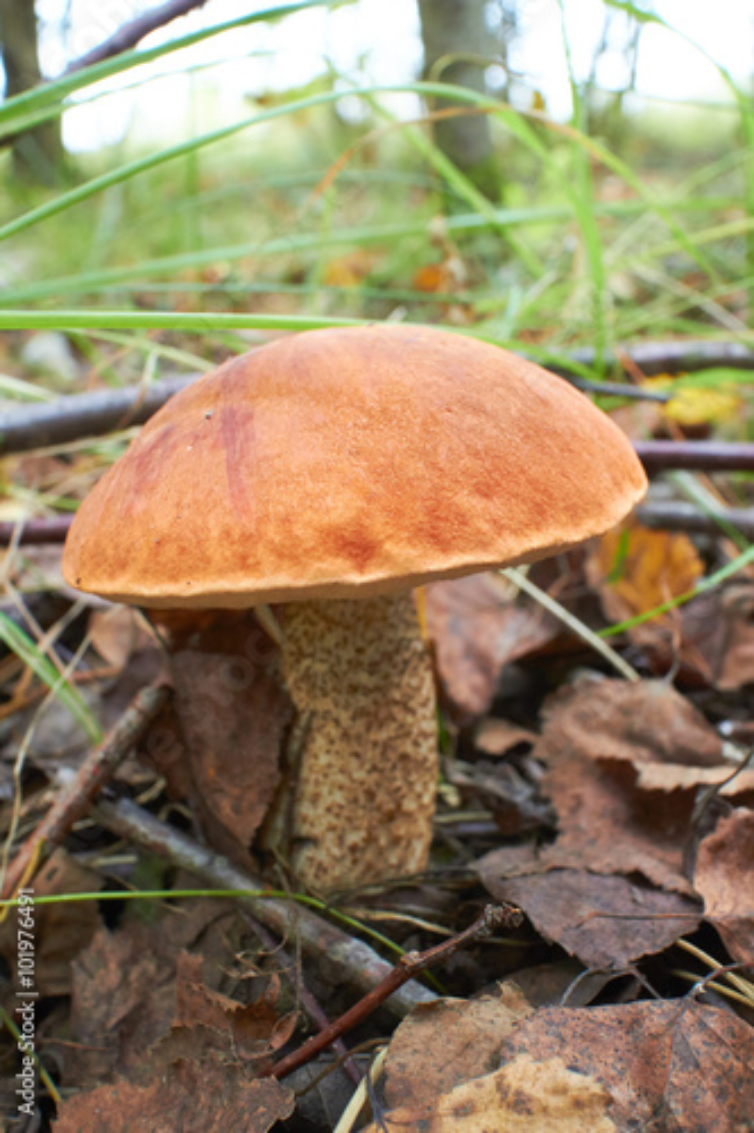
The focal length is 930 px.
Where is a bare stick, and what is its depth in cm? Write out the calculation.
Position in the image: (266, 909)
Opposite edges: (103, 801), (429, 1000)
Size in the image = sqrt((429 - 103)**2 + (1000 - 801)**2) = 382 px
Physical size ~ 7.1 cm
Distance from the camera = focal length * physical size / size in the image = 930 * 7.1 / 382 = 17.3 cm
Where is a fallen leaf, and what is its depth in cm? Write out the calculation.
Position in the image: (223, 721)
Opposite edges: (213, 610), (234, 857)
Size in the image = sqrt((234 - 213)**2 + (857 - 610)**2) = 248 px
Physical size ~ 5.0 cm
Distance from the camera = focal length * physical size / size in the image = 930 * 5.0 / 248 = 18.8 cm
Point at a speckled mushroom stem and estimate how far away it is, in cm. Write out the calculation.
Position in the image: (361, 739)
Opposite edges: (358, 601), (363, 882)
Size in the image = sqrt((363 - 358)**2 + (882 - 601)**2) = 281 px
Physical size ~ 5.6 cm
Distance from the camera = focal length * physical size / size in the image = 930 * 5.6 / 281 = 18.5 cm
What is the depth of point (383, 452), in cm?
13.8
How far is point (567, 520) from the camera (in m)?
0.14
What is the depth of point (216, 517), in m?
0.14
